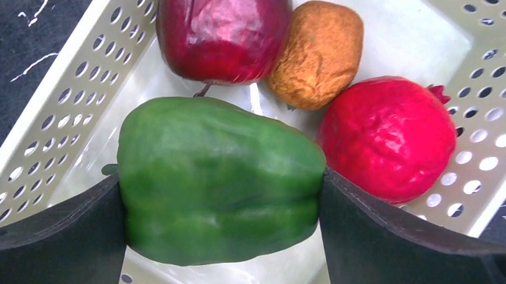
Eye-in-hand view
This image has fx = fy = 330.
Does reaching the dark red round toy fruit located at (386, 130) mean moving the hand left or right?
right
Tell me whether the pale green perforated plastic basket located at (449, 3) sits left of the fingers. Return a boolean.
false
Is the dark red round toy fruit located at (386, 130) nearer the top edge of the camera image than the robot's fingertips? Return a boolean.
true
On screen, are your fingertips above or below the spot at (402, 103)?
below
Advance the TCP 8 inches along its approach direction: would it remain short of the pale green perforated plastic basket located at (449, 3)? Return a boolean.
false
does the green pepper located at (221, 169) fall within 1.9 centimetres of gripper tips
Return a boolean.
false
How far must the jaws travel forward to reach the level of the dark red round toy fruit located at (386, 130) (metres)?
0.024 metres
